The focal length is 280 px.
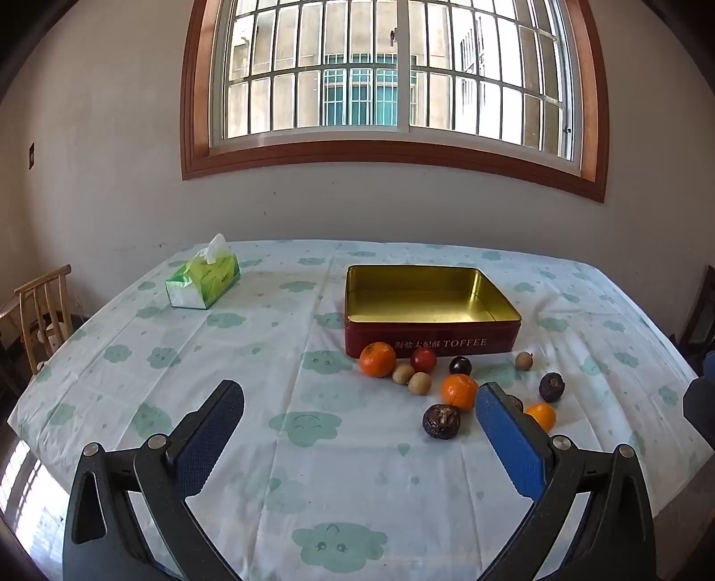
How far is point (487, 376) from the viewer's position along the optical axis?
305mm

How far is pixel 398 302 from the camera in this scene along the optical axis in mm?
460

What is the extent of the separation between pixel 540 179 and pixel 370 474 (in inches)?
37.05

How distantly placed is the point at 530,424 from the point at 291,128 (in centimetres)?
113.9

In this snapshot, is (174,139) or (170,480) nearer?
(170,480)

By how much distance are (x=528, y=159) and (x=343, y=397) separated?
0.989 meters

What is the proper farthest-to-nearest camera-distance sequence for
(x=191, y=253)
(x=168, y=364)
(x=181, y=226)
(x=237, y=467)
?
(x=181, y=226), (x=191, y=253), (x=168, y=364), (x=237, y=467)

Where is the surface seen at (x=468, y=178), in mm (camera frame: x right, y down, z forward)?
(335, -382, 737)

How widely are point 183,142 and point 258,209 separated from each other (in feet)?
1.342

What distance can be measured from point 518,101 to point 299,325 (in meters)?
1.164

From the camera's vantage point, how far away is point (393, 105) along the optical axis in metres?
0.793

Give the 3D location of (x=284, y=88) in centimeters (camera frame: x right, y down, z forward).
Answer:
(-29.2, -84.0, 80.8)

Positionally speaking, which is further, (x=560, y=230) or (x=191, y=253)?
(x=560, y=230)

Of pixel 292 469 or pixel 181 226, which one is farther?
pixel 181 226

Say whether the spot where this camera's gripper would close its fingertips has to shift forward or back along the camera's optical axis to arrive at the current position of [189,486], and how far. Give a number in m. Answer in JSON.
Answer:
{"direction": "back", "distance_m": 0.075}

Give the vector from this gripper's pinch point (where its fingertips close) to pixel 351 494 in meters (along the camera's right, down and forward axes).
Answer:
(-0.006, 0.122, 0.056)

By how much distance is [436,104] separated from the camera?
31.74 inches

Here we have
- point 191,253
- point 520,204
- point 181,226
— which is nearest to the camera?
point 191,253

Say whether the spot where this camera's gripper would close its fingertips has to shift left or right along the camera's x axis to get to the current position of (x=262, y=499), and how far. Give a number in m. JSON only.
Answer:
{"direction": "left", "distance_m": 0.080}

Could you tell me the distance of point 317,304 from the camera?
1.483 feet

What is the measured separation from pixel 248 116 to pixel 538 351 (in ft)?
3.984

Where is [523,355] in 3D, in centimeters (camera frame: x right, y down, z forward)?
(21.2, 6.8, 30.5)

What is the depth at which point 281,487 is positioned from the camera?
0.615ft

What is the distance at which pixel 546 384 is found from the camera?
0.262 metres

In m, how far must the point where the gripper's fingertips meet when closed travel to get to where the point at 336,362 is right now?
0.207

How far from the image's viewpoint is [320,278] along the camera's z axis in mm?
538

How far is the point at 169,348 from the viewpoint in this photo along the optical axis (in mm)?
334
